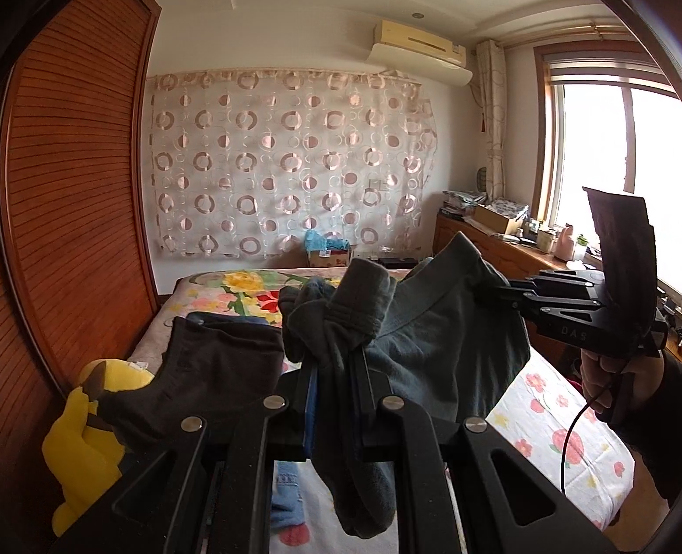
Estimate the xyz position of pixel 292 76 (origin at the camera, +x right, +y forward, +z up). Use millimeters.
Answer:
(-314, 1434, 1359)

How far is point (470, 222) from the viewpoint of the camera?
68.42 inches

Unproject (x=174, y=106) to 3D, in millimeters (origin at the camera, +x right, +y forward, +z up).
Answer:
(-1114, 1307, 1174)

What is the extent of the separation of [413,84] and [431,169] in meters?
0.698

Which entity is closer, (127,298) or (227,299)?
(127,298)

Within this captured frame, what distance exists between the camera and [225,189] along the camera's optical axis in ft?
5.383

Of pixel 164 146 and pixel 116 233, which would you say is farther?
pixel 164 146

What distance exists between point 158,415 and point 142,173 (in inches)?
77.83

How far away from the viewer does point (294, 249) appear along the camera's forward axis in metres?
1.920

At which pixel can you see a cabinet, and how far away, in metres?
(493, 249), 1.504 metres

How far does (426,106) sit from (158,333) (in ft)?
7.133

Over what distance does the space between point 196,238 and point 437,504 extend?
199.4 cm

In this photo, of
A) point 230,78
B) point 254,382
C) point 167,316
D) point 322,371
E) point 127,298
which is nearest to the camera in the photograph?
point 322,371

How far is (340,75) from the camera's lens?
1498mm

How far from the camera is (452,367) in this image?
0.508 feet

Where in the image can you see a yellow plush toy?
(86,437)

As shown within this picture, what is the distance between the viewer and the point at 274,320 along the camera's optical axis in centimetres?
94.9

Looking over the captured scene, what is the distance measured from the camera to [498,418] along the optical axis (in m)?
0.299

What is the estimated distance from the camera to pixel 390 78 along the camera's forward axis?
1.564 metres
